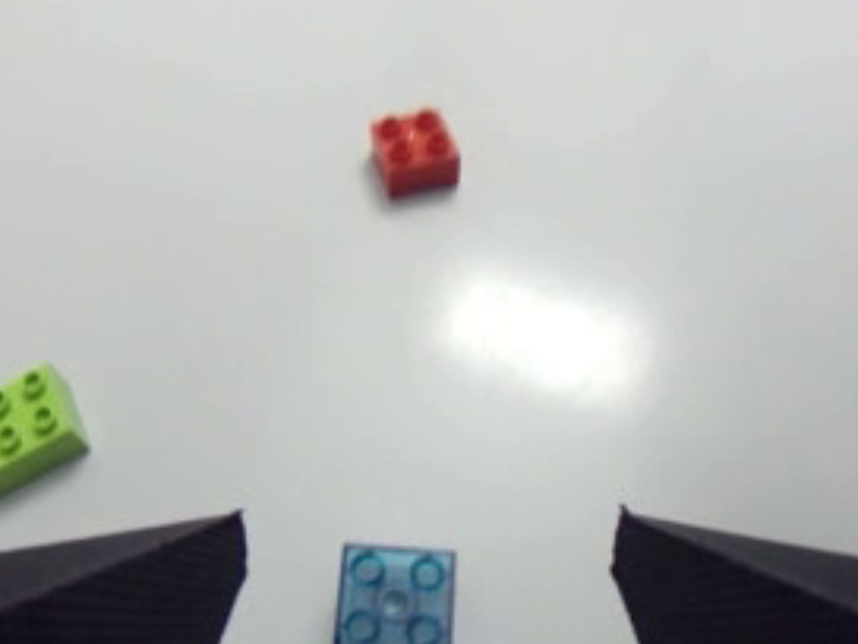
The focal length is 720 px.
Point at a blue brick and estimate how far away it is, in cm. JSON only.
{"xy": [399, 607], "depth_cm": 18.1}
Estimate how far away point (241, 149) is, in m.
0.32
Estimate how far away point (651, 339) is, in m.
0.27
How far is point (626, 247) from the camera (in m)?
0.29
